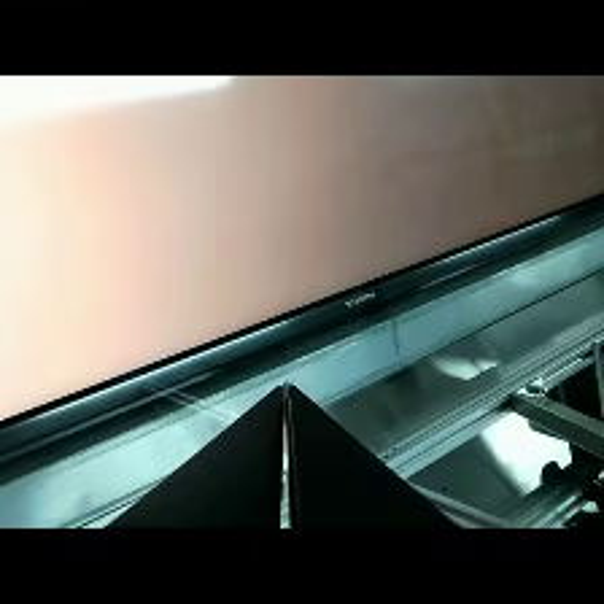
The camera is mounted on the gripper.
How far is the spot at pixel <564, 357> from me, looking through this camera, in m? approx. 0.589 meters
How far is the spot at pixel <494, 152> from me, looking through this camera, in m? approx. 0.567 meters
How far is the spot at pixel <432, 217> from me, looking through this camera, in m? approx. 0.535 meters
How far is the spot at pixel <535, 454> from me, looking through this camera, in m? approx. 0.573 meters
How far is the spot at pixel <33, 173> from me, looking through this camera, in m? approx. 0.364 meters
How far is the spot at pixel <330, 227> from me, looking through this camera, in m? approx. 0.480 meters
